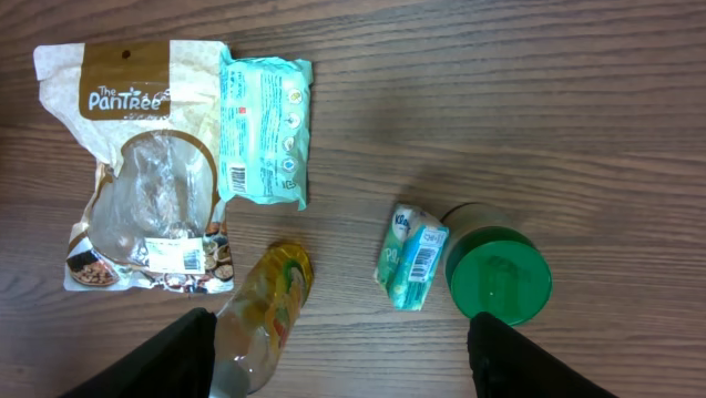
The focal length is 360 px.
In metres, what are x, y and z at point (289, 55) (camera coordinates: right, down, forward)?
(-0.051, -0.116, 0.290)

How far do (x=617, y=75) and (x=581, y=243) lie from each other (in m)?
0.14

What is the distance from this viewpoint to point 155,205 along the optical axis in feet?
0.99

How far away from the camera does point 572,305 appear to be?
0.33 m

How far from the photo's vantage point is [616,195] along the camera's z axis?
0.964 ft

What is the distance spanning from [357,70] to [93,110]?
0.21 metres

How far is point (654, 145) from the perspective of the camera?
280 millimetres

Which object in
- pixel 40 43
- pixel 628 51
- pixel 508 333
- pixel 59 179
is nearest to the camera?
pixel 508 333

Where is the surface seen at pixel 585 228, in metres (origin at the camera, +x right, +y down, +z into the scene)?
(0.198, 0.025, 0.304)

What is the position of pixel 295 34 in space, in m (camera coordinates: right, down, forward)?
(-0.046, -0.131, 0.285)

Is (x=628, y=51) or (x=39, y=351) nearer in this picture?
(x=628, y=51)

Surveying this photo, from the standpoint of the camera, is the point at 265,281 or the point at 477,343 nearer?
the point at 477,343

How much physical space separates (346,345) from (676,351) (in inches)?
11.93

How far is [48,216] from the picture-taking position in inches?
14.08

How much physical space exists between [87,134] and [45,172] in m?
0.10

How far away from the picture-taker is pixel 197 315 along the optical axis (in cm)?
8.4

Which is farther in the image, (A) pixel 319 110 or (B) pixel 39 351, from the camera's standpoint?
(B) pixel 39 351

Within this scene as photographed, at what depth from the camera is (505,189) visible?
302 millimetres

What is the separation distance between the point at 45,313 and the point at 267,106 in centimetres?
35.8

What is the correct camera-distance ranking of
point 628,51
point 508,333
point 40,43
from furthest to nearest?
point 40,43, point 628,51, point 508,333

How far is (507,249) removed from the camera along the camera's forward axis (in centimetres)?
22.9

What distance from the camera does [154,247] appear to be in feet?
1.03

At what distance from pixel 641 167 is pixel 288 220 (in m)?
0.30
